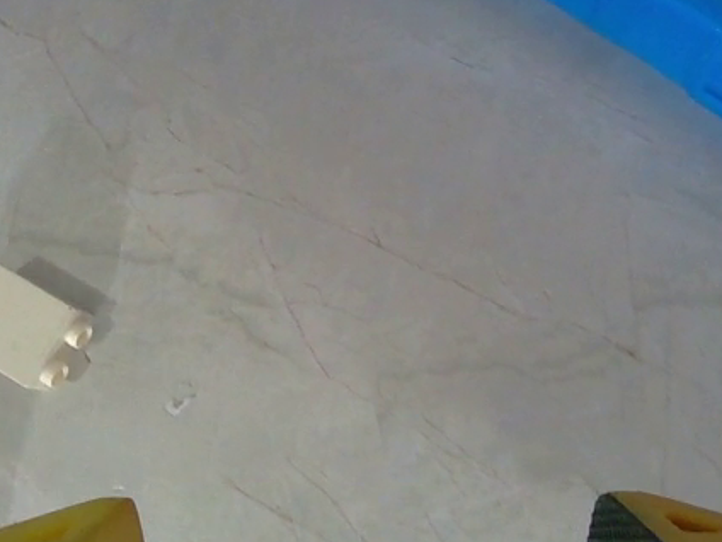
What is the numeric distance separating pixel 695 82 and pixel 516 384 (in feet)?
0.384

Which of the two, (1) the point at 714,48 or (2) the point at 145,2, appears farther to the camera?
(2) the point at 145,2

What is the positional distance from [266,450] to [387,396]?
4.6 cm

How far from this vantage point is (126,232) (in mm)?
255

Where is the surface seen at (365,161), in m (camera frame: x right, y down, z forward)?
(0.002, -0.042, 0.255)

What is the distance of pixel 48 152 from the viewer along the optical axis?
0.265m

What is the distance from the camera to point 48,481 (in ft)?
0.769

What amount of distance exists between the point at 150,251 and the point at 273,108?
73 millimetres

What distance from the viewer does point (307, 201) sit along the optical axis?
9.95 inches

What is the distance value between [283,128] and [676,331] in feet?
0.531

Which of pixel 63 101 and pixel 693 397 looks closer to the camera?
pixel 693 397

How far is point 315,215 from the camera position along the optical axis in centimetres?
25.1

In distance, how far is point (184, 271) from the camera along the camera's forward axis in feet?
0.818

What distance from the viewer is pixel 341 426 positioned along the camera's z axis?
23.2cm

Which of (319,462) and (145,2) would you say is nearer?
(319,462)

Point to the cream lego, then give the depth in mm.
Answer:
[21, 326], 233 mm

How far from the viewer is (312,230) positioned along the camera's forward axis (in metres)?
0.250

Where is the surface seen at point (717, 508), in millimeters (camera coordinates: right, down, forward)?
(117, 78, 217)
